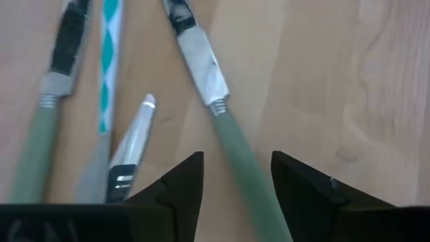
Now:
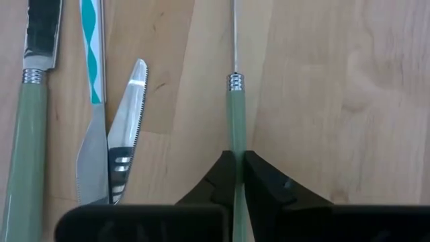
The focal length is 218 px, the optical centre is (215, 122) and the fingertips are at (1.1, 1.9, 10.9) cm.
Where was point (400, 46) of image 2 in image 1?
[390, 103]
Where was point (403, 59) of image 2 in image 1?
[395, 114]
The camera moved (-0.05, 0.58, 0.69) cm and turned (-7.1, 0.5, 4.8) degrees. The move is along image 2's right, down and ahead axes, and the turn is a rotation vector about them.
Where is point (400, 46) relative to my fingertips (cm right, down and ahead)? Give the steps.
In image 1: (390, 103)
Lens distortion: small
Corrected for the turn = (390, 103) rotated by (7.1, -0.5, -4.8) degrees = (387, 61)
Parallax in y = 61 - 46 = 15 px
Pixels from centre = 61 - 122 = -61 px
Depth = (focal length * move down - pixels from centre * move ahead) / parallax = (218 * 0.58 - (-61) * 0.69) / 15 = (126.44 - (-42.09)) / 15 = 168.53 / 15 = 11.2 cm
Right of the camera = (x - centre x) * depth / focal length = (400 - 215) * 11.2 / 218 = 9.5 cm
Down from the camera = (y - centre y) * depth / focal length = (46 - 122) * 11.2 / 218 = -3.9 cm
Offset = (right, down, depth) - fingertips = (9.5, -3.9, 11.2) - (1.1, 1.9, 10.9) = (8.4, -5.8, 0.3) cm
Between the fingers? no
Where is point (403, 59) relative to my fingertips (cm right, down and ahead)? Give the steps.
In image 1: (395, 114)
Lens distortion: small
Corrected for the turn = (395, 114) rotated by (7.1, -0.5, -4.8) degrees = (392, 72)
Parallax in y = 72 - 59 = 13 px
Pixels from centre = 72 - 122 = -50 px
Depth = (focal length * move down - pixels from centre * move ahead) / parallax = (218 * 0.58 - (-50) * 0.69) / 13 = (126.44 - (-34.5)) / 13 = 160.94 / 13 = 12.4 cm
Right of the camera = (x - centre x) * depth / focal length = (403 - 215) * 12.4 / 218 = 10.7 cm
Down from the camera = (y - centre y) * depth / focal length = (59 - 122) * 12.4 / 218 = -3.6 cm
Offset = (right, down, depth) - fingertips = (10.7, -3.6, 12.4) - (1.1, 1.9, 10.9) = (9.6, -5.5, 1.5) cm
Between the fingers? no
